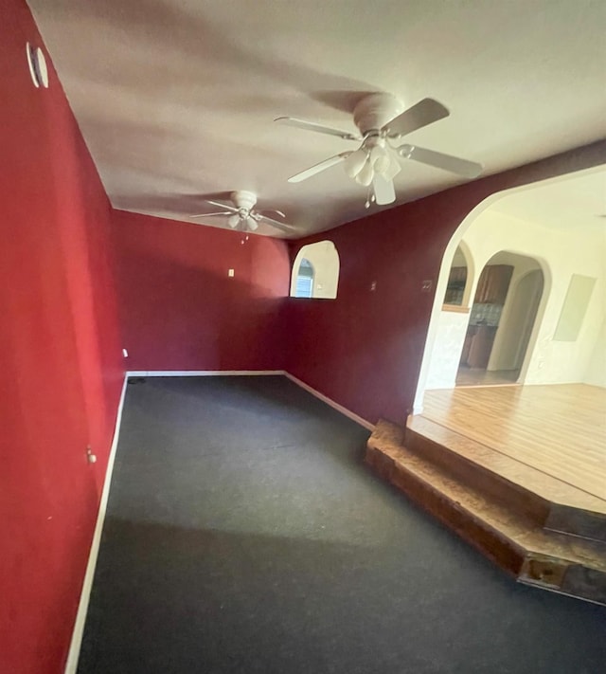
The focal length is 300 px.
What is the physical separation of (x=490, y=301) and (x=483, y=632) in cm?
541

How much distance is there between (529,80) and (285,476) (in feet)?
8.88

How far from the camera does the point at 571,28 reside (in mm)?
1026

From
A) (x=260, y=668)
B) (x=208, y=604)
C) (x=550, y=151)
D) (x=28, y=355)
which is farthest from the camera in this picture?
(x=550, y=151)

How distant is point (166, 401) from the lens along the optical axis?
370 cm

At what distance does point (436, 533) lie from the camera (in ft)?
6.33

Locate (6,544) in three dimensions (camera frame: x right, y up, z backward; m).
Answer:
(-0.68, -0.48, -0.69)

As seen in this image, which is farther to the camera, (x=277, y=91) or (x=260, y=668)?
(x=277, y=91)

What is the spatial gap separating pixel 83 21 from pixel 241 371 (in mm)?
4451

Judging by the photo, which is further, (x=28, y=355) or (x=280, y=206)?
(x=280, y=206)

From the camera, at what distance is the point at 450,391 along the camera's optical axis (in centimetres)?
397

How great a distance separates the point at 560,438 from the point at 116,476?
3764 millimetres

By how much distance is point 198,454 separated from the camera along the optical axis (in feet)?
8.50

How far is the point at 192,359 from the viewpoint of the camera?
481 centimetres

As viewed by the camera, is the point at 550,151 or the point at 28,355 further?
the point at 550,151

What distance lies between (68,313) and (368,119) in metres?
1.67

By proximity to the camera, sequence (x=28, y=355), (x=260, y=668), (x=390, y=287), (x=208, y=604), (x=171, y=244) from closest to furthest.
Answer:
(x=28, y=355)
(x=260, y=668)
(x=208, y=604)
(x=390, y=287)
(x=171, y=244)

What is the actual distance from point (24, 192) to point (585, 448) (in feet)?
12.8

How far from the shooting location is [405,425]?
9.13 feet

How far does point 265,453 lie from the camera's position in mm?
2701

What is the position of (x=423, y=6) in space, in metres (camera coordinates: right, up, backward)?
(0.39, 1.08, -0.98)

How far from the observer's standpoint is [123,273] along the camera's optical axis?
13.8 ft

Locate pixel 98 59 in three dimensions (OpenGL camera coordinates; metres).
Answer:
(-0.87, 1.19, -1.28)
